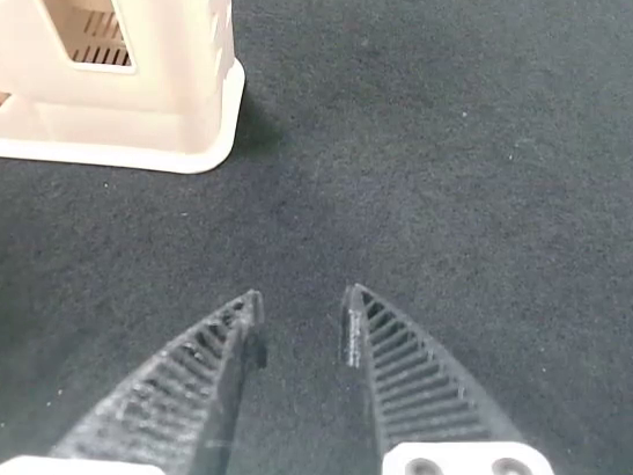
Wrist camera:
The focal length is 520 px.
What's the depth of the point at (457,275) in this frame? 22.0 centimetres
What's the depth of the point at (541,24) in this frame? 28.1 centimetres
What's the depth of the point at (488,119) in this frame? 25.3 centimetres
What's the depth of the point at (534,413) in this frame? 19.9 centimetres
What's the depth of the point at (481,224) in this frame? 23.0 centimetres
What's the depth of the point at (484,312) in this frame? 21.4 centimetres
